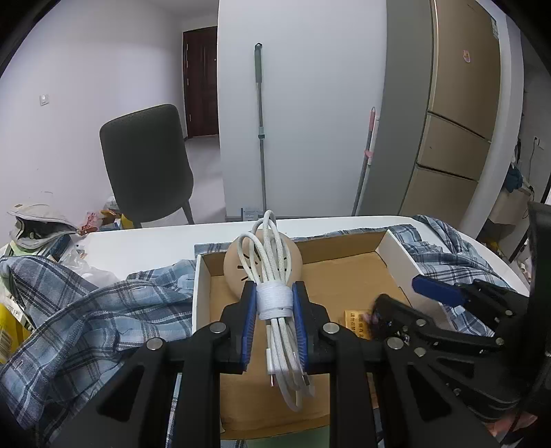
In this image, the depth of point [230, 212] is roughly one thousand four hundred eighty-two millimetres.
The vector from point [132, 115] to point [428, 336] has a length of nine hundred forty-seven millimetres.
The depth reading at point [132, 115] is five hundred seventy-five millimetres.
